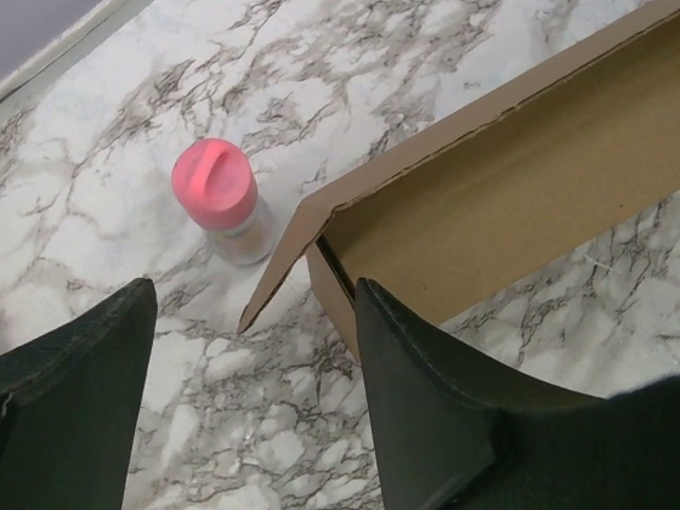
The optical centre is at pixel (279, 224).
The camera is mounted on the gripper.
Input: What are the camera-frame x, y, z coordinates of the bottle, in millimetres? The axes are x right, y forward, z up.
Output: (-27, 265, 9)
